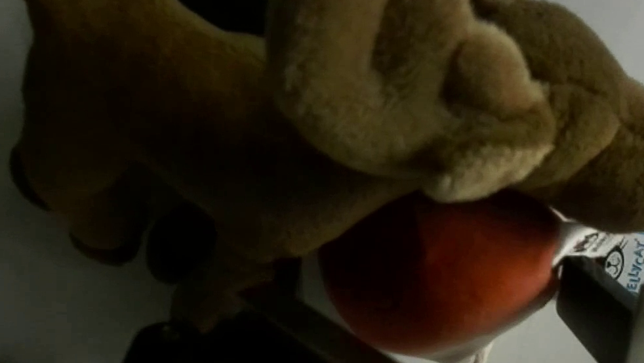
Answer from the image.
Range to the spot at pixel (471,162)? About 93mm.
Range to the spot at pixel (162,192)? About 203mm.
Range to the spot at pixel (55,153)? About 145mm.
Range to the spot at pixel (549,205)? About 128mm.
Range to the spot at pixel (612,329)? About 127mm.
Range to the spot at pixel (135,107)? About 126mm.
